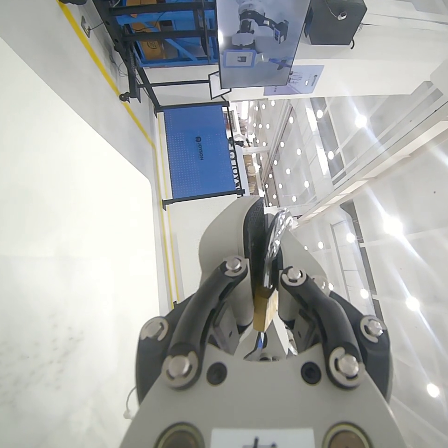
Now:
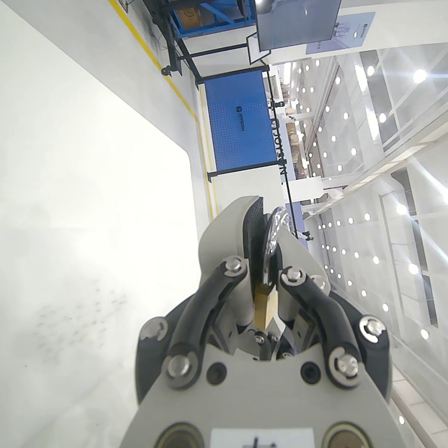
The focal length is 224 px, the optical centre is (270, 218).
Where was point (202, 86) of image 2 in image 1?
[161, 114]
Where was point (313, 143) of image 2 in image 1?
[269, 175]
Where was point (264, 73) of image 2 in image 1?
[224, 108]
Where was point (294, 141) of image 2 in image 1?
[251, 172]
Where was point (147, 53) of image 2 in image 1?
[106, 78]
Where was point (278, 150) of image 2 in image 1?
[235, 180]
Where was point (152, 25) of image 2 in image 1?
[113, 52]
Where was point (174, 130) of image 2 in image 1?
[128, 155]
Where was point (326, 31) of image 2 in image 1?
[282, 77]
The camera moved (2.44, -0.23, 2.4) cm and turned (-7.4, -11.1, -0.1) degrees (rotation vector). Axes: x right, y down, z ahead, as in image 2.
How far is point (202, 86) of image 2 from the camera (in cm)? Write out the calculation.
Same point in image 1: (161, 114)
Lens distortion: small
Without the rotation = (161, 114) rotated by (7.4, 11.1, 0.1) degrees = (205, 86)
Disparity in x = 205 - 202 = 3 px, too small to triangulate
Depth by eye ≈ 332.3 cm
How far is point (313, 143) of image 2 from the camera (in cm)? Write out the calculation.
Same point in image 1: (269, 175)
Lens distortion: small
Without the rotation = (269, 175) rotated by (7.4, 11.1, 0.1) degrees = (314, 143)
Disparity in x = 314 - 313 = 1 px, too small to triangulate
Depth by eye ≈ 871.3 cm
